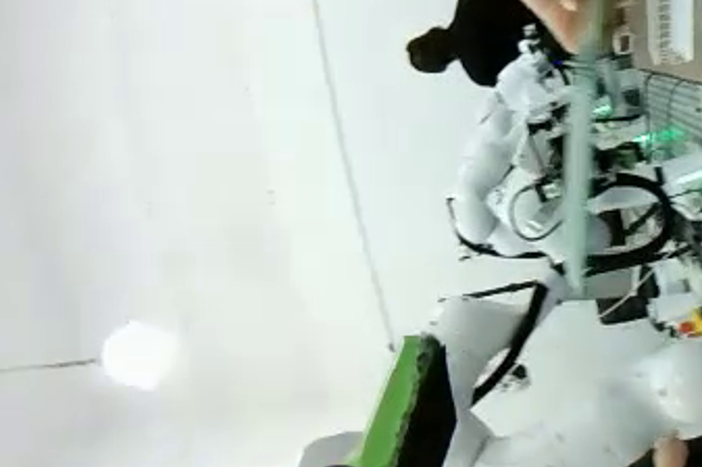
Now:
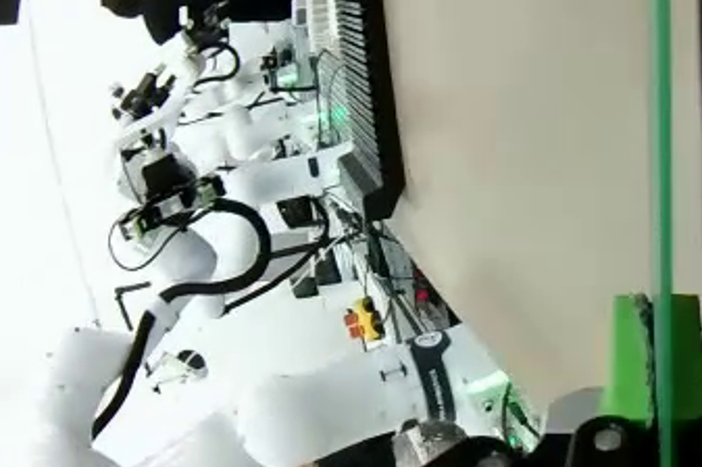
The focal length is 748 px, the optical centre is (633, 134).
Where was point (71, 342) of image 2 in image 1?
[459, 309]
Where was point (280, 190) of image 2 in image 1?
[626, 198]
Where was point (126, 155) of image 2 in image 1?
[531, 128]
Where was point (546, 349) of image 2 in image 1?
out of view
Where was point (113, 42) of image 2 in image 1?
[415, 82]
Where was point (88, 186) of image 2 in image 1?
[390, 218]
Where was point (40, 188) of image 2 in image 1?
[341, 220]
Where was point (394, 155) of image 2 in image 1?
out of view
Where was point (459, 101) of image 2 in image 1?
out of view
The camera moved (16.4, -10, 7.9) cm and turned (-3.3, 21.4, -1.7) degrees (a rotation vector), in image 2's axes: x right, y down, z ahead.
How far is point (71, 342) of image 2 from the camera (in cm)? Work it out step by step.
In image 1: (459, 309)
Lens distortion: too large to triangulate
Depth by eye ≈ 81.0 cm
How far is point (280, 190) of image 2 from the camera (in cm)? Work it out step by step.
In image 1: (626, 198)
Lens distortion: too large to triangulate
Depth by eye ≈ 181.6 cm
